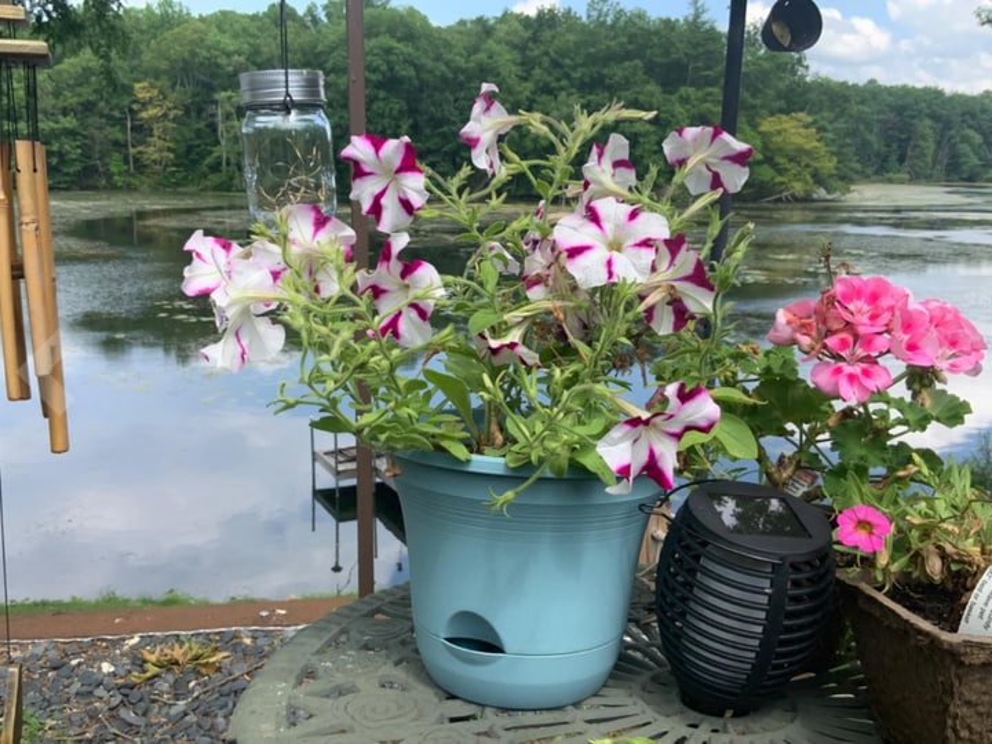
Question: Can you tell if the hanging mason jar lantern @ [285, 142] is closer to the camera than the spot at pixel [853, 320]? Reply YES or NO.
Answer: NO

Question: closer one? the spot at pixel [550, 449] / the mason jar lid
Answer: the spot at pixel [550, 449]

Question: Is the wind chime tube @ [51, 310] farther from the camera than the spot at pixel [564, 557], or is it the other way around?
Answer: the wind chime tube @ [51, 310]

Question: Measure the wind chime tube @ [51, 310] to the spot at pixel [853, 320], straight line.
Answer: ~74.6 cm

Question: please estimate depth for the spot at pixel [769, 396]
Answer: ~98.2 cm

